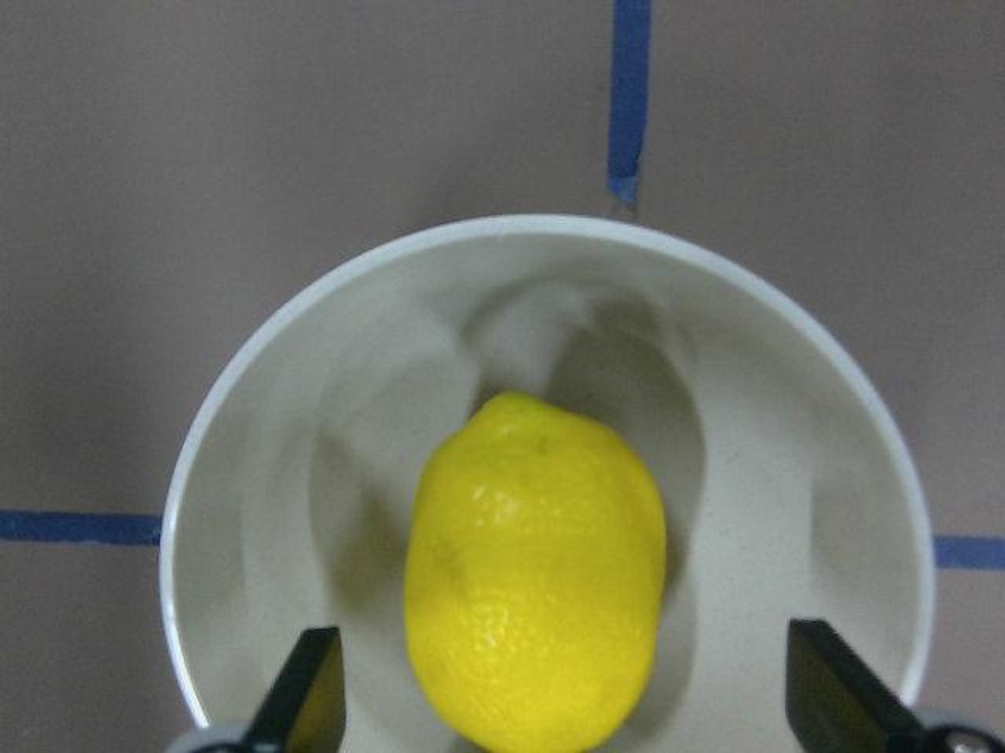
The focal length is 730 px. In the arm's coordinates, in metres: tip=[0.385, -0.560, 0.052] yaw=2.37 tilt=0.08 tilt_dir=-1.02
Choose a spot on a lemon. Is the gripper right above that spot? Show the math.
Lemon: at (539, 540)
Spot straight below the gripper: (559, 639)
Error right in the image ≈ -0.004 m
Error up in the image ≈ 0.024 m
Image right, in the arm's axes = (cos(yaw), sin(yaw)) = (cos(2.37), sin(2.37)) = (-0.717, 0.697)
Image up, in the arm's axes = (-sin(yaw), cos(yaw)) = (-0.697, -0.717)
Move = error right × image right + error up × image up = -0.004 × (-0.717, 0.697) + 0.024 × (-0.697, -0.717) = (-0.014, -0.020) m
New position = tip + move = (0.385, -0.560) + (-0.014, -0.020) = (0.371, -0.580) m
Length of the move = √((-0.014)² + (-0.020)²) = 0.024 m
Lined up (within 0.02 m)? 0.024 ≥ 0.02, so no
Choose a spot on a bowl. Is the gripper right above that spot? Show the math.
Bowl: at (770, 443)
Spot straight below the gripper: (559, 639)
Error right in the image ≈ 0.054 m
Error up in the image ≈ 0.037 m
Image right, in the arm's axes = (cos(yaw), sin(yaw)) = (cos(2.37), sin(2.37)) = (-0.717, 0.697)
Image up, in the arm's axes = (-sin(yaw), cos(yaw)) = (-0.697, -0.717)
Move = error right × image right + error up × image up = 0.054 × (-0.717, 0.697) + 0.037 × (-0.697, -0.717) = (-0.065, 0.011) m
New position = tip + move = (0.385, -0.560) + (-0.065, 0.011) = (0.320, -0.549) m
Length of the move = √((-0.065)² + 0.011²) = 0.066 m
Lined up (within 0.02 m)? 0.066 ≥ 0.02, so no
